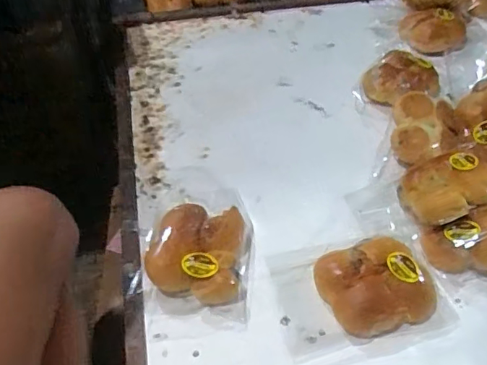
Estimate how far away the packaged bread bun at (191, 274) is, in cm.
60.5
